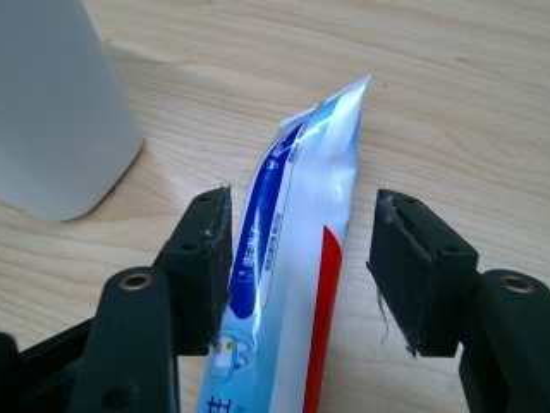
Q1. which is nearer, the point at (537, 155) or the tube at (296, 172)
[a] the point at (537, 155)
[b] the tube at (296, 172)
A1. [b]

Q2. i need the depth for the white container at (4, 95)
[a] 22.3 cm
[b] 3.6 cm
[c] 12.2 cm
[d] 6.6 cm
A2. [c]

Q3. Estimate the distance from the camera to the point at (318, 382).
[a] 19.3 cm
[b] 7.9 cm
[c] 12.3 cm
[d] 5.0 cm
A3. [c]

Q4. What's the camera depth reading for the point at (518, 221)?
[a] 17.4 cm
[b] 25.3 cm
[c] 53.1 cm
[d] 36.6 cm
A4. [a]

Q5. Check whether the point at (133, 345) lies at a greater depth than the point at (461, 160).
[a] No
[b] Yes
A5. [a]

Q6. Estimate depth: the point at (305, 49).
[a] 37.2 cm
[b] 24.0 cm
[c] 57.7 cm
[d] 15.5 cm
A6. [b]

